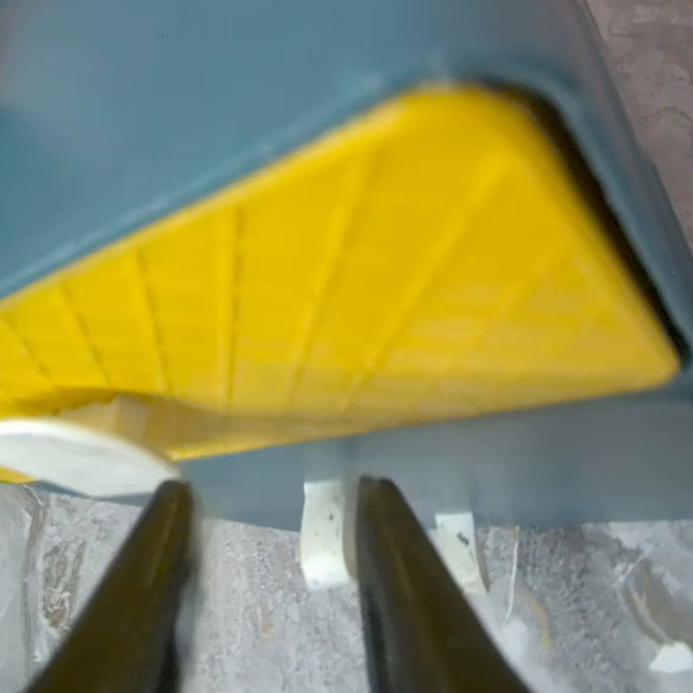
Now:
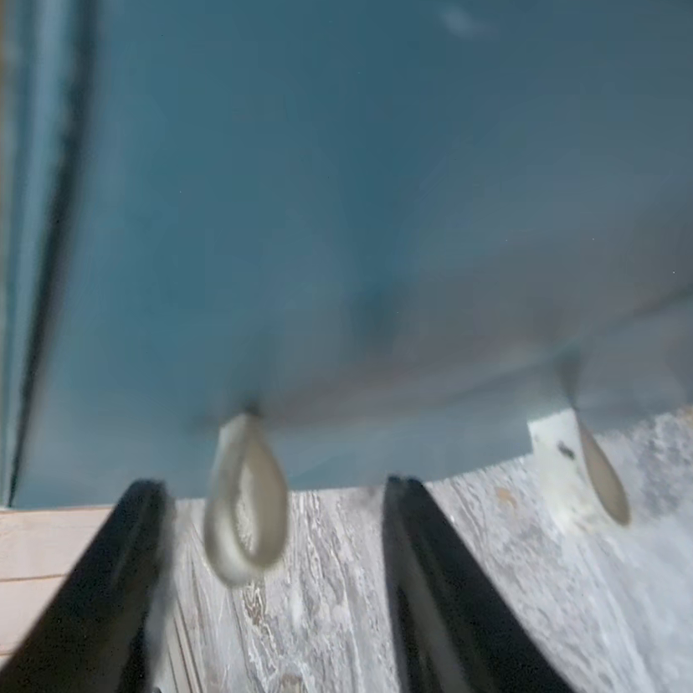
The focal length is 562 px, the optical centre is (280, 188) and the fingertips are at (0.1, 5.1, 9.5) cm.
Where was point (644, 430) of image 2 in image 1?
[480, 532]
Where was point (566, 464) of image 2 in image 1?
[461, 548]
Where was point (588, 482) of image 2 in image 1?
[476, 561]
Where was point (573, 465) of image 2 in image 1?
[467, 549]
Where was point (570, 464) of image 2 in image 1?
[464, 548]
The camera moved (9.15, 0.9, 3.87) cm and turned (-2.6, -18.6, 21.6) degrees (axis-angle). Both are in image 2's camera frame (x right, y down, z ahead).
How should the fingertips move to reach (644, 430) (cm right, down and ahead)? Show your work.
Same point in image 1: (480, 532)
Lens distortion: small
Corrected for the turn = (480, 532) rotated by (2.6, 18.6, -21.6) degrees = (854, 420)
Parallax in x = 854 − 644 = 210 px
Pixels from centre = 854 − 280 = 574 px
Depth = (focal length × move right − pixels from centre × move ahead) ÷ parallax = (562 × 9.15 − 574 × 3.87) ÷ 210 = (5142.3 − 2221.38) ÷ 210 = 2920.92 ÷ 210 = 13.9 cm
Right of the camera ≈ 9.1 cm
Down from the camera ≈ 5.6 cm
Offset = (right, down, depth) − fingertips = (9.1, 5.6, 13.9) − (0.1, 5.1, 9.5) = (9.0, 0.5, 4.4) cm
If I closed now, would that point be between the fingertips? no
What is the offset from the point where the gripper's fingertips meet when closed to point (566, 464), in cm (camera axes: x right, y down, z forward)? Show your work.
Same point in image 1: (461, 548)
Lens distortion: small
Corrected for the turn = (461, 548) rotated by (2.6, 18.6, -21.6) degrees = (834, 443)
Parallax in x = 834 − 566 = 268 px
Pixels from centre = 834 − 280 = 554 px
Depth = (focal length × move right − pixels from centre × move ahead) ÷ parallax = (562 × 9.15 − 554 × 3.87) ÷ 268 = (5142.3 − 2143.98) ÷ 268 = 2998.32 ÷ 268 = 11.2 cm
Right of the camera ≈ 5.7 cm
Down from the camera ≈ 5.2 cm
Offset = (right, down, depth) − fingertips = (5.7, 5.2, 11.2) − (0.1, 5.1, 9.5) = (5.6, 0.1, 1.7) cm
If I closed now, would that point be between the fingertips? no
